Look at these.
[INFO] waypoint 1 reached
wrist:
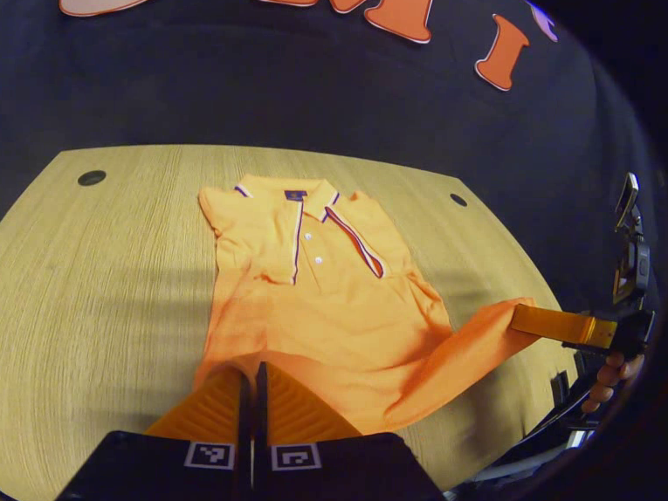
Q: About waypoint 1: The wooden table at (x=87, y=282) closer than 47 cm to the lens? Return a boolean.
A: True
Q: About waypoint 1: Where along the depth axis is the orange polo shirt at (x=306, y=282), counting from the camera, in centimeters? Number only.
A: 34.8
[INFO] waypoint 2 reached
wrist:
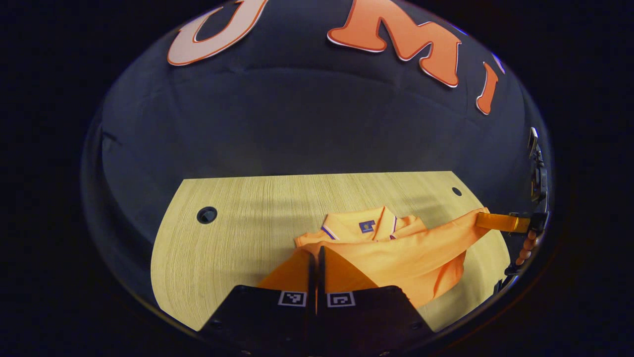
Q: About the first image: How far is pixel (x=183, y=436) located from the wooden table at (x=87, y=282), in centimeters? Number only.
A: 29.7
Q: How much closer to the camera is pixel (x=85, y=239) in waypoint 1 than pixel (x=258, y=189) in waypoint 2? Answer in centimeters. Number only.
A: 16.5
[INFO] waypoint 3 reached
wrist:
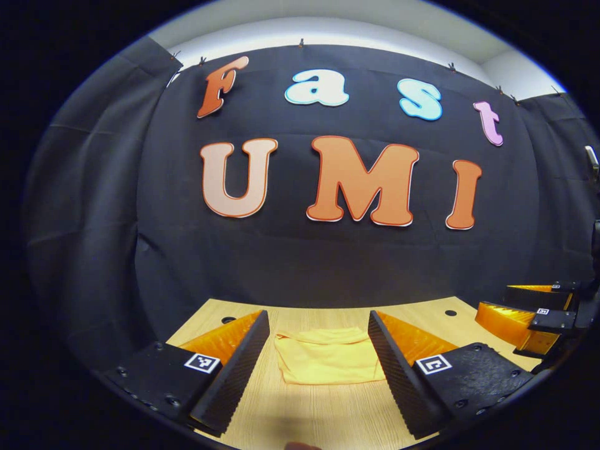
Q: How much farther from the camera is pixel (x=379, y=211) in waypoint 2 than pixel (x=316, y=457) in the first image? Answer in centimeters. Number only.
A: 32.3
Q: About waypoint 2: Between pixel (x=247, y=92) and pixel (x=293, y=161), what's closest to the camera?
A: pixel (x=247, y=92)
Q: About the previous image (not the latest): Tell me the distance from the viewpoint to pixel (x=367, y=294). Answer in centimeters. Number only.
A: 6.0
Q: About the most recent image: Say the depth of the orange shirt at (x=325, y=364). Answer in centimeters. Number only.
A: 40.8
